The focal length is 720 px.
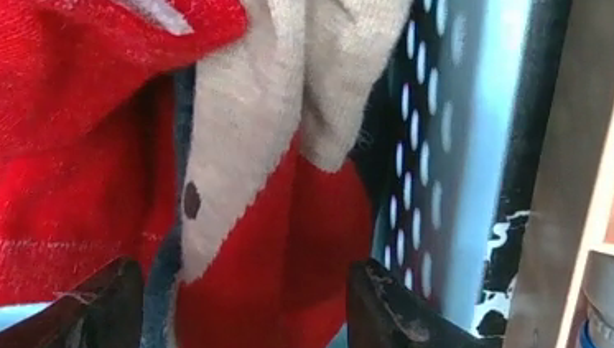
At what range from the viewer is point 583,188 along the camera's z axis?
0.161 metres

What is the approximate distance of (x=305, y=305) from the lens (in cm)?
14.2

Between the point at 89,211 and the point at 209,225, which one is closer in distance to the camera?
the point at 209,225

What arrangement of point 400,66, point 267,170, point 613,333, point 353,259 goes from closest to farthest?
point 267,170, point 353,259, point 400,66, point 613,333

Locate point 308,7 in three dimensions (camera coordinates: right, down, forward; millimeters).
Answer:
(0, -27, 115)

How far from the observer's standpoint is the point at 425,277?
5.02 inches

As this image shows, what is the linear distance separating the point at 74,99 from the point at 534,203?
0.132 metres

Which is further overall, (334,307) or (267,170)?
(334,307)

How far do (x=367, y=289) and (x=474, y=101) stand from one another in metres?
0.038

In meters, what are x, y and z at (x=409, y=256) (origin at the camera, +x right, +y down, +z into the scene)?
(0.020, 0.017, 0.144)

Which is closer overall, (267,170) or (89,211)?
(267,170)

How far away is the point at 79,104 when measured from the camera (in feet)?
0.404

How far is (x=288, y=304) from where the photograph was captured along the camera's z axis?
140 millimetres

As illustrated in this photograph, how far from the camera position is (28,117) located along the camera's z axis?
0.391ft

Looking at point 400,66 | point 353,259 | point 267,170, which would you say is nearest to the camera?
point 267,170

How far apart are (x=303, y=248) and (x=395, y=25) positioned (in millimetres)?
45

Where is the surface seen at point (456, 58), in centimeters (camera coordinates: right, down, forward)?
(2.3, -1.8, 11.1)

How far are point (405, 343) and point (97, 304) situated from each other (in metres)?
0.049

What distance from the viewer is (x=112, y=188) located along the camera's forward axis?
6.17 inches

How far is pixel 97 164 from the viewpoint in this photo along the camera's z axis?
152mm

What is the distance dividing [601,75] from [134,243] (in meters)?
0.111

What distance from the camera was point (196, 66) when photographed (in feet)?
0.422

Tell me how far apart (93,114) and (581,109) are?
0.109m
